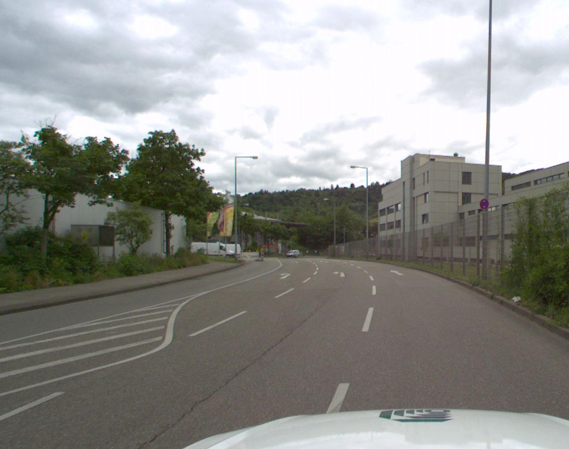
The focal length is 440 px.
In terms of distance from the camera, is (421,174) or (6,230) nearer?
(6,230)

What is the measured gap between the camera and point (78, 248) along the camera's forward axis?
77.4 feet

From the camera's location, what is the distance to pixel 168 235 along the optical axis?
37.1m

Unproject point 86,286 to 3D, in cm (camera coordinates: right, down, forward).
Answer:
(-765, 261, 2099)

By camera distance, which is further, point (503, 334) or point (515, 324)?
point (515, 324)

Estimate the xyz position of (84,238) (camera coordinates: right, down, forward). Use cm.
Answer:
(-916, 75, 2503)

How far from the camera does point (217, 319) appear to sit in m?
10.6

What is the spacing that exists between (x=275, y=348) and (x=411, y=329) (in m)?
2.50

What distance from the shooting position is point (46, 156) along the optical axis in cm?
2099

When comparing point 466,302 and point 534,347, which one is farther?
point 466,302

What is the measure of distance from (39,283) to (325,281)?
10.9 metres

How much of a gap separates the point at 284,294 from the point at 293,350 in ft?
28.7

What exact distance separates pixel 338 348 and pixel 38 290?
16.0m

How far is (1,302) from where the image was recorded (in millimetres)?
15841

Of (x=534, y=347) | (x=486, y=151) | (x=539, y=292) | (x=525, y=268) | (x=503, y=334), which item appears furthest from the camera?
(x=486, y=151)

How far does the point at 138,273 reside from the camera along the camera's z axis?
87.7 feet

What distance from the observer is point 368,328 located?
8.02 metres

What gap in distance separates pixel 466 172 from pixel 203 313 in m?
66.4

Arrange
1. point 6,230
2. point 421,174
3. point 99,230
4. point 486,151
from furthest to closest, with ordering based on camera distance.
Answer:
1. point 421,174
2. point 99,230
3. point 6,230
4. point 486,151

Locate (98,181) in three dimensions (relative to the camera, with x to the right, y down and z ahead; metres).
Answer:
(-7.02, -1.65, 20.70)

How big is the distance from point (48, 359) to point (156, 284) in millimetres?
15297

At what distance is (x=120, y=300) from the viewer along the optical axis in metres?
16.9

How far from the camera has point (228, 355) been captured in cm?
684
